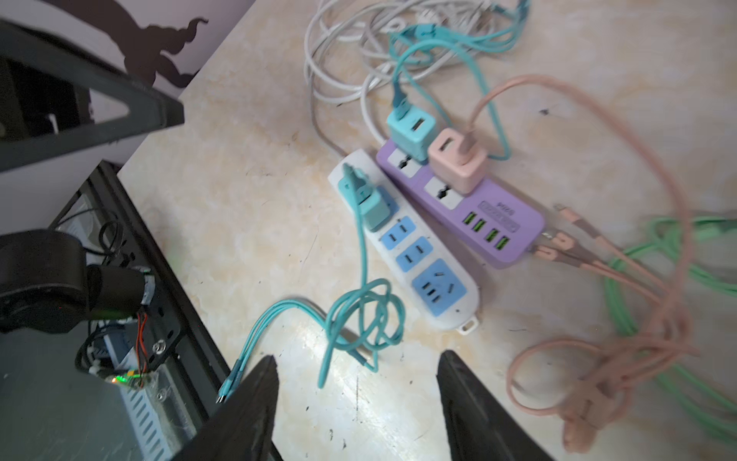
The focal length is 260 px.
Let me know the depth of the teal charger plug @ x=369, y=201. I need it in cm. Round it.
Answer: About 21 centimetres.
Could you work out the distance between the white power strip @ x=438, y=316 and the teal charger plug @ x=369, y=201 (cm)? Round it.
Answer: About 11 centimetres.
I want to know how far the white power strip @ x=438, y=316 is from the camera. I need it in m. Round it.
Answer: About 0.21 metres.
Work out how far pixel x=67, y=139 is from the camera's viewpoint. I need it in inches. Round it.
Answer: About 5 inches.
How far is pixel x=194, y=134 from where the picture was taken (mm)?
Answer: About 436 millimetres.
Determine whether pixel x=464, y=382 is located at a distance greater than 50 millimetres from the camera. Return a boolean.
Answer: True
